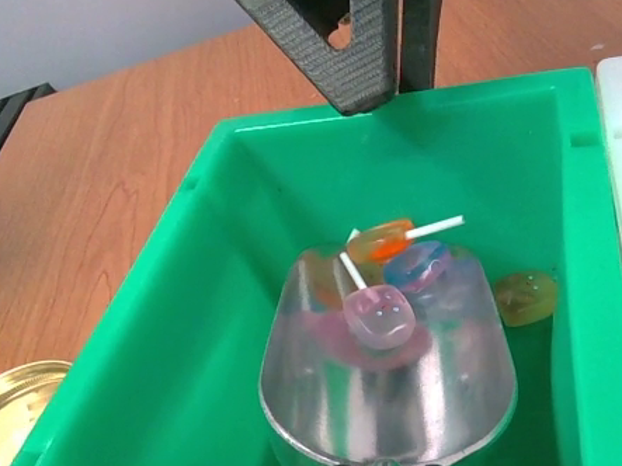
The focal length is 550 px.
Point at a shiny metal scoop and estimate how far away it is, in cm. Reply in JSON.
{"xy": [419, 403], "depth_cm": 11.2}
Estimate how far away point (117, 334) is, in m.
0.13
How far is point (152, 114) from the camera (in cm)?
40.1
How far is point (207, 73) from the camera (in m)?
0.42
